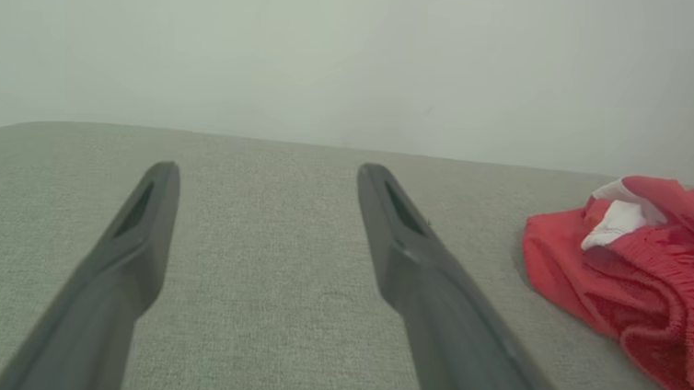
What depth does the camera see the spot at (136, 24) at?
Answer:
56.6 cm
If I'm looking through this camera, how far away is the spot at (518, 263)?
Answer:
37.0 cm
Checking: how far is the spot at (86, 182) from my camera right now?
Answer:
35.3 cm
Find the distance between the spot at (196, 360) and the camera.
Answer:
23.7 cm
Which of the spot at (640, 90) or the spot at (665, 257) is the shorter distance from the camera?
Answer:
the spot at (665, 257)
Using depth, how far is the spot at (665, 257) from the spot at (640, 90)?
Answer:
55.0 cm
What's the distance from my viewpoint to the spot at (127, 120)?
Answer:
63.0 cm
